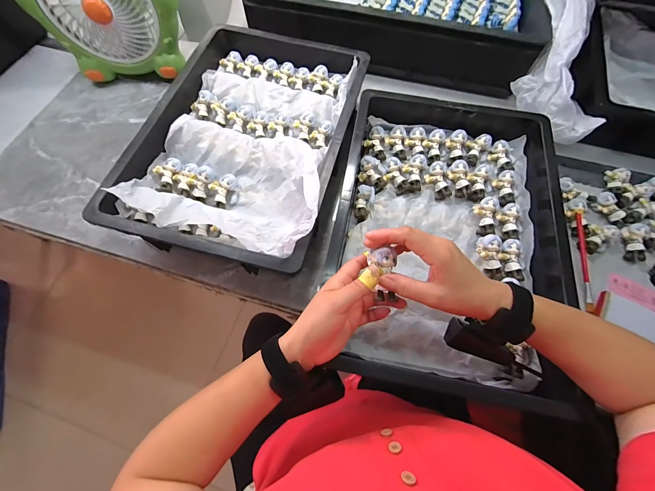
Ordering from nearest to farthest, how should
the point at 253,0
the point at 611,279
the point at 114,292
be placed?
the point at 611,279 → the point at 253,0 → the point at 114,292

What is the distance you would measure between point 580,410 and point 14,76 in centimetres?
109.7

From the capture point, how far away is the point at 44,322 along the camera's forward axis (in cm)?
126.7

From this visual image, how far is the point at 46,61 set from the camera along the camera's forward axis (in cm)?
63.6

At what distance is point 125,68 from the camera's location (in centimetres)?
58.2

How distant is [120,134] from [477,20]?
29.00 inches

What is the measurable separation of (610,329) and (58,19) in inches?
35.97

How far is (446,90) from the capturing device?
0.624m

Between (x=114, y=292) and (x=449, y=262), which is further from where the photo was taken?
(x=114, y=292)

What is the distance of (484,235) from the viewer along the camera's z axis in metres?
0.440

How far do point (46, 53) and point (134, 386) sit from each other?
59.42 inches

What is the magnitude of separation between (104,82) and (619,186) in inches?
38.22

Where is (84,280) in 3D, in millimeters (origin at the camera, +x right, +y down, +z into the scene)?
(-1148, 164, 1376)

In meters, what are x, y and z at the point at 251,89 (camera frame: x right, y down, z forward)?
(-0.138, -0.286, 0.532)

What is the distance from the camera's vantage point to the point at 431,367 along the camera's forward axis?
36.3cm

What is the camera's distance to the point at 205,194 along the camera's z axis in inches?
18.09

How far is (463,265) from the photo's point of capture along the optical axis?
11.44 inches

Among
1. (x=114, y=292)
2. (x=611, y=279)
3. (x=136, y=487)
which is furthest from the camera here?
(x=114, y=292)

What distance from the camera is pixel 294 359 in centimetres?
28.5

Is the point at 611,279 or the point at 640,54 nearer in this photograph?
the point at 611,279

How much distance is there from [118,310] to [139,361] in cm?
29.6

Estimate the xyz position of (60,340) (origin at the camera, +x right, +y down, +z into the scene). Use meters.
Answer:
(-1.200, 0.429, 1.309)
